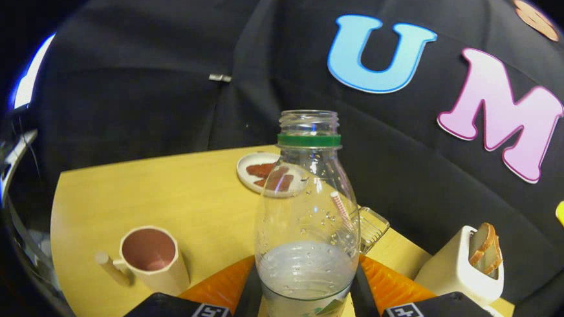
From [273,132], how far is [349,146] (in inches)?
15.15

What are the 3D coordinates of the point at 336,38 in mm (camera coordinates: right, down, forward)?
(160, -466, 583)

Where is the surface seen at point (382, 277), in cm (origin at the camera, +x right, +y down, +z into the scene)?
(5.6, 7.8, 9.3)

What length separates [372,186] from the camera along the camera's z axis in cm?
56.3

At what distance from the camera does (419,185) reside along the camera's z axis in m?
0.460

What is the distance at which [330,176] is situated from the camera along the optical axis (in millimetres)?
95

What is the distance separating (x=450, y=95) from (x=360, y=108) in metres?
0.261

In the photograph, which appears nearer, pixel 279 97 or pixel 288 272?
pixel 288 272

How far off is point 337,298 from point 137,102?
3.425 feet

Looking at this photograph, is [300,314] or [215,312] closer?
[215,312]

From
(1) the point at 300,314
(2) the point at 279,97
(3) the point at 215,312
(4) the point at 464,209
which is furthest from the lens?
(2) the point at 279,97

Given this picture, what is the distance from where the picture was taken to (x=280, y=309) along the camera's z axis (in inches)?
3.80

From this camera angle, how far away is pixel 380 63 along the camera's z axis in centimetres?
49.4

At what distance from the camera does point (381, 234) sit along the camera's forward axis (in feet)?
1.086

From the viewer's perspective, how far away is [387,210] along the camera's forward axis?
0.533m

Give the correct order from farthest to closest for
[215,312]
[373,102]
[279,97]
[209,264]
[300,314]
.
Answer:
[279,97] > [373,102] > [209,264] > [300,314] > [215,312]

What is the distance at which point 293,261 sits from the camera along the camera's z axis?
9.1cm

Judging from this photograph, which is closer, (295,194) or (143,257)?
(295,194)

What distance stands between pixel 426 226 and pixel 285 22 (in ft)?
3.349

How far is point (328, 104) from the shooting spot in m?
0.640

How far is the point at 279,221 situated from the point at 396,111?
52.1 cm

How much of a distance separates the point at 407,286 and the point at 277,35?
3.276 feet

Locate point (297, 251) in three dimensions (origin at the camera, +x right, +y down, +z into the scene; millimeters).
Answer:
(6, 50, 91)
